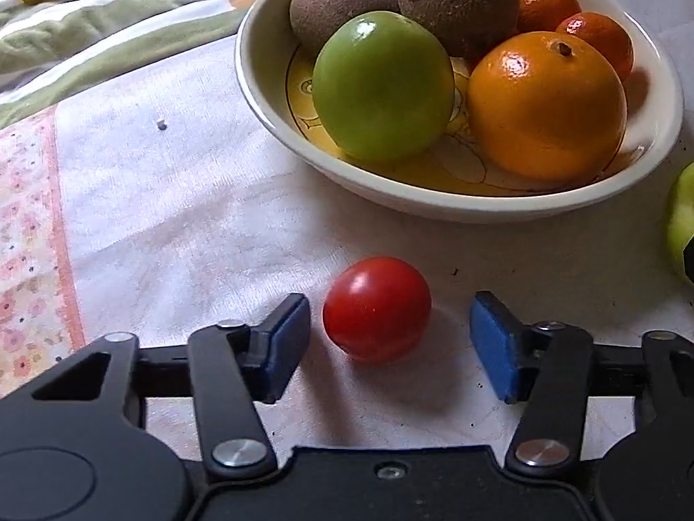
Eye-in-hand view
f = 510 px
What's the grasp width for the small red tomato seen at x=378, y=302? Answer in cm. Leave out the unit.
3.1
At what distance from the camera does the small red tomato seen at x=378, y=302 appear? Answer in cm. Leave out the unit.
14.5
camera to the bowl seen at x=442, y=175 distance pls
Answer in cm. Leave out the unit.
20.0
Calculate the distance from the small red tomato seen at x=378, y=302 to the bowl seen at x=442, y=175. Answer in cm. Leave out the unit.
7.0
